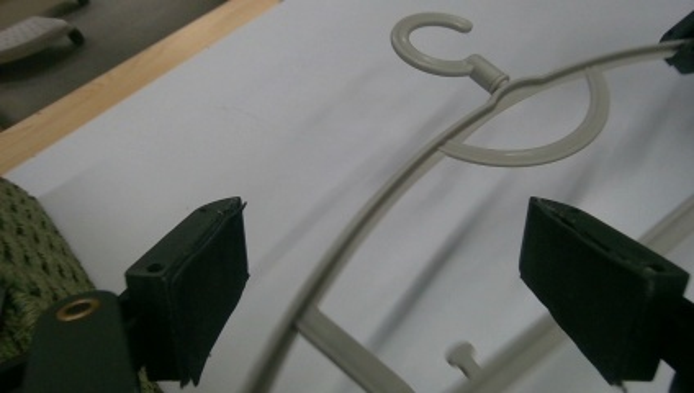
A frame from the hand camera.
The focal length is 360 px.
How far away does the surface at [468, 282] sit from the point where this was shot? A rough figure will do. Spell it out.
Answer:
Twenty-three centimetres
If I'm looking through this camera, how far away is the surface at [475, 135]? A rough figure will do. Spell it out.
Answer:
Thirty centimetres
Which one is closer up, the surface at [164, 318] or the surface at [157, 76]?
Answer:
The surface at [164, 318]
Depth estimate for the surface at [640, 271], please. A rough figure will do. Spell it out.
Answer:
Six centimetres
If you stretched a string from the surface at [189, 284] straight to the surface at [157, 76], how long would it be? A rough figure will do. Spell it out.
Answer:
Forty-one centimetres
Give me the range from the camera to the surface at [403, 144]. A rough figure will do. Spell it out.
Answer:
Thirty centimetres
